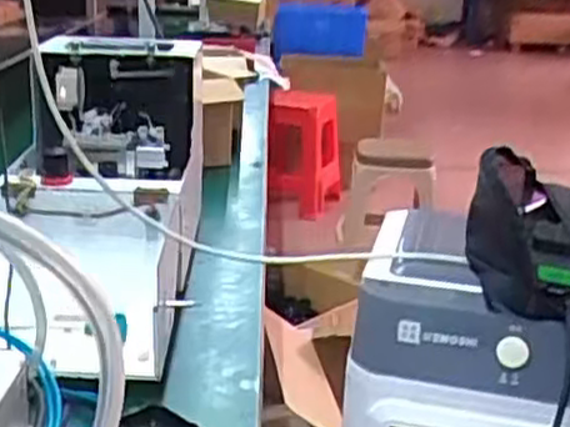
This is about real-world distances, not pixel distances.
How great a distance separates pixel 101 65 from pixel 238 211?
1.707ft

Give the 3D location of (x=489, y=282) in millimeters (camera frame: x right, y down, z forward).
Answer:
(176, 60, 753)

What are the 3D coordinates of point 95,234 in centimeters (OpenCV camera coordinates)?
(-21.3, 2.3, 95.5)

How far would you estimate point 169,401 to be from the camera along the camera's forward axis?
30.43 inches

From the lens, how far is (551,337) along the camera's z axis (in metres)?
0.708

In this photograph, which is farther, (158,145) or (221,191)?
(221,191)

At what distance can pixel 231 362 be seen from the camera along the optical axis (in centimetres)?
91.2

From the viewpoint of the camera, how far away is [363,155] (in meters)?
2.802

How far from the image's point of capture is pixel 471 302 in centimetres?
75.3

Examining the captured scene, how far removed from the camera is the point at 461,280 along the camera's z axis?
30.81 inches

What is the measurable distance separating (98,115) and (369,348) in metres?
0.473

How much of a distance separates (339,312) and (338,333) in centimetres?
7.9

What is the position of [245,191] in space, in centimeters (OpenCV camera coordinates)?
(-7.1, -3.9, 154.4)

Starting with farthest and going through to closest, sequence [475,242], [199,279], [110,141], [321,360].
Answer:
[321,360], [199,279], [110,141], [475,242]

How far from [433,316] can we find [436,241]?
12.2 cm

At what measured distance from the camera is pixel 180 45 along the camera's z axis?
1.140 metres

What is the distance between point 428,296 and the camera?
0.756 meters

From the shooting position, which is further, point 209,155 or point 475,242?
point 209,155

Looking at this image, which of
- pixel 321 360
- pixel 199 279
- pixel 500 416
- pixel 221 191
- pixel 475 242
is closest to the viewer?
pixel 500 416

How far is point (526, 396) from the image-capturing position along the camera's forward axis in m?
0.710

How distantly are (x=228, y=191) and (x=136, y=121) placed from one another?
1.708 feet

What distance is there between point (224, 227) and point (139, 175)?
39.8 cm

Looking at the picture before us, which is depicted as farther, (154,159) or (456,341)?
(154,159)
